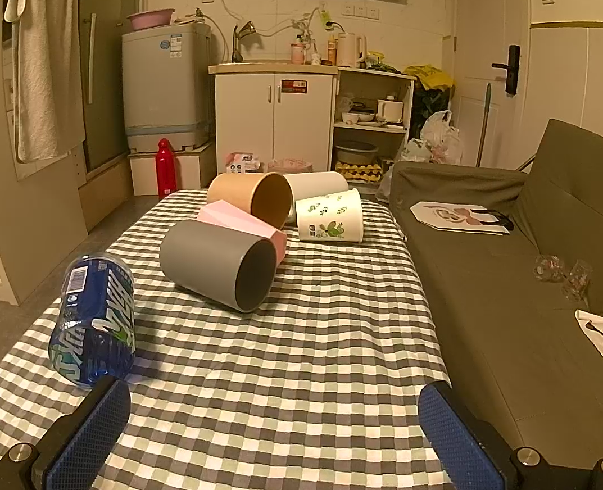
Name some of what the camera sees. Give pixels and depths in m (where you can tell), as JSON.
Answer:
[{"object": "pink cup", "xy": [239, 222]}, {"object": "washing machine", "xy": [163, 88], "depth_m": 1.770}, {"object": "grey sofa", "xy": [585, 250]}, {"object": "grey cup", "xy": [219, 271], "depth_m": 0.290}, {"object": "tan cup", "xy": [251, 194], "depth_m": 0.417}, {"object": "plain white cup", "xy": [318, 181], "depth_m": 0.497}]

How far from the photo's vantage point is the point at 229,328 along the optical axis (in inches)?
11.71

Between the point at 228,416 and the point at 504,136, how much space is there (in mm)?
1747

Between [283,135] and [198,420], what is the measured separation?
1.983 meters

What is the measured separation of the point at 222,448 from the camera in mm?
189

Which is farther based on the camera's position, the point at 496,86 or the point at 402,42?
the point at 402,42

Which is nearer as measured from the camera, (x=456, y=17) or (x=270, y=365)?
(x=270, y=365)

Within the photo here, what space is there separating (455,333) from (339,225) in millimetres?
433

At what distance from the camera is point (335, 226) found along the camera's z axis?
16.88 inches

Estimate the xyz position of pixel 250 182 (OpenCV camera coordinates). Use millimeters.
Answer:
(-62, -79, 427)

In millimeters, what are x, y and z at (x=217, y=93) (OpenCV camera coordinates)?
(-487, -921, 1906)

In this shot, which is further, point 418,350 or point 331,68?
point 331,68

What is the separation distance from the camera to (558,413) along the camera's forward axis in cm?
42.7

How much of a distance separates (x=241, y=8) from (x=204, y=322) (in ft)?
7.966

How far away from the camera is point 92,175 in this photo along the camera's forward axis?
1607 millimetres

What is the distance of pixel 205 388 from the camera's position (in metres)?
0.234

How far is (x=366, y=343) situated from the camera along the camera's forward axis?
0.927ft

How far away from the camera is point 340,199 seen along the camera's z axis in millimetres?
433
